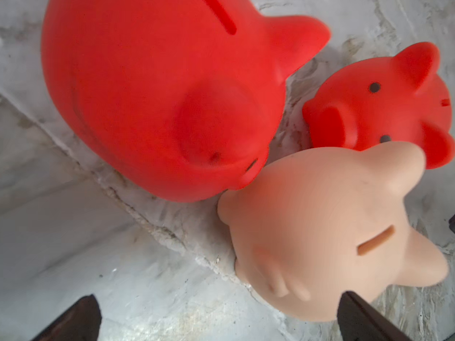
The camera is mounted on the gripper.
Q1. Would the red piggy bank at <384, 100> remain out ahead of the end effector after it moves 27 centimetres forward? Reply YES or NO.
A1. NO

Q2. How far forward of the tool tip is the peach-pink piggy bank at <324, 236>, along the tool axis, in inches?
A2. around 1.2 inches

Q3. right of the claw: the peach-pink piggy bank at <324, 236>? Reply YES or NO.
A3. YES

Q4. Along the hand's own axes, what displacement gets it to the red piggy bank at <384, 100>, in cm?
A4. 12.4 centimetres right / 4.7 centimetres up / 12.2 centimetres forward

